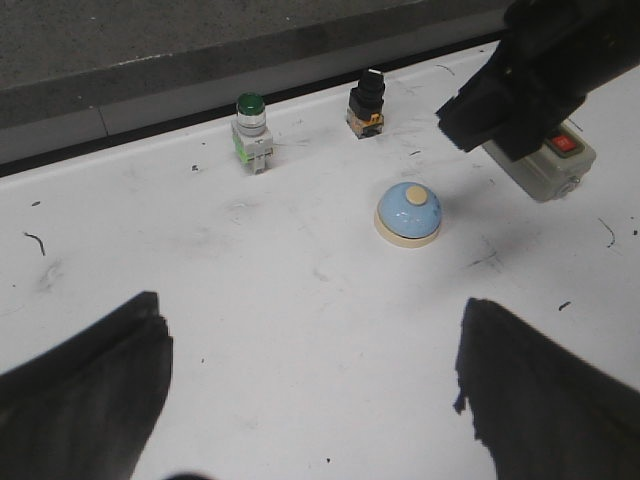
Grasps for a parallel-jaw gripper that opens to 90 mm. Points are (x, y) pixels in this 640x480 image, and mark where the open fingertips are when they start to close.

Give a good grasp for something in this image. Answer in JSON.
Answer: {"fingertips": [[367, 217], [445, 209]]}

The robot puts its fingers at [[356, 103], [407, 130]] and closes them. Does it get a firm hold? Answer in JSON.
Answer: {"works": false, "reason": "slips"}

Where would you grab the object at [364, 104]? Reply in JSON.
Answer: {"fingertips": [[343, 84], [392, 110]]}

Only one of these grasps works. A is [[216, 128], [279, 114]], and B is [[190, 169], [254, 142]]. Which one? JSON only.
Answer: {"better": "A", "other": "finger_hits_object"}

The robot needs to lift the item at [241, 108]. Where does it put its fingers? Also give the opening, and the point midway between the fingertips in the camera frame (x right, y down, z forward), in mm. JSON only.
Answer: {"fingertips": [[224, 125], [277, 125]], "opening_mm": 49, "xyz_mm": [-66, -87, 465]}

